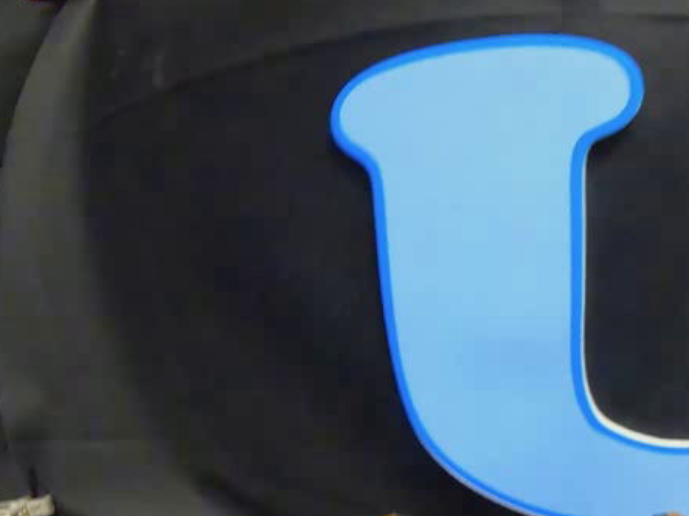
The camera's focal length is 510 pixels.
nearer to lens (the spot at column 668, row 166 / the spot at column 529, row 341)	the spot at column 668, row 166
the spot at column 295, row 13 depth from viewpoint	307 mm
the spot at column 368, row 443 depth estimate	318 mm
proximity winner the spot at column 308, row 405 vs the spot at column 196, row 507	the spot at column 308, row 405
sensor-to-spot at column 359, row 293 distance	295 mm
